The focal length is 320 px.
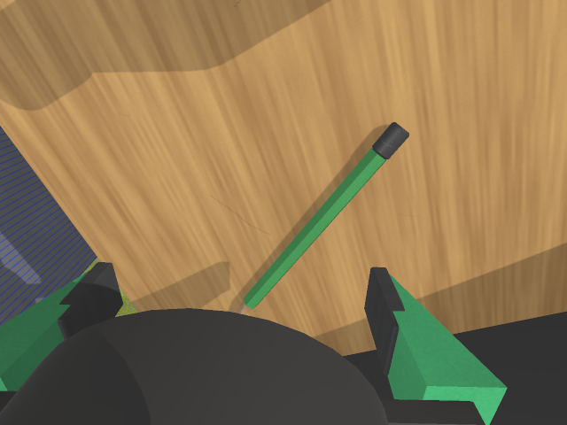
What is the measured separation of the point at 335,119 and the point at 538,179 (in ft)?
0.347

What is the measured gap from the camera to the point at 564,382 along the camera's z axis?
1.015 ft

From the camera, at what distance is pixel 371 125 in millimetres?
146

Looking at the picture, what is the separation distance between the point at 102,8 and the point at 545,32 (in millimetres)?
177

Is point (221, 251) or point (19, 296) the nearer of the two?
point (221, 251)

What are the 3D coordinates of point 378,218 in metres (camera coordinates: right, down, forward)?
(0.051, 0.003, 0.168)

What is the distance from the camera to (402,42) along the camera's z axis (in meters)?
0.130

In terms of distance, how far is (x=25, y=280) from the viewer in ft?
1.384

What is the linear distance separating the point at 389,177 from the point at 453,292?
0.089 metres

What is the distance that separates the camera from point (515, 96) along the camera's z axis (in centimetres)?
13.8

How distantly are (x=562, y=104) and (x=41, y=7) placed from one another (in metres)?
0.222

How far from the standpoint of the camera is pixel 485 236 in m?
0.172

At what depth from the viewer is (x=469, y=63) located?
133 mm

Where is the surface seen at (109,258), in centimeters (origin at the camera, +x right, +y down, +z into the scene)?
(-10.1, 2.6, 18.5)

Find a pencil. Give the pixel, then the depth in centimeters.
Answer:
(327,212), 15.7 centimeters

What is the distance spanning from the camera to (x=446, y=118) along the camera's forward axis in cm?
14.3
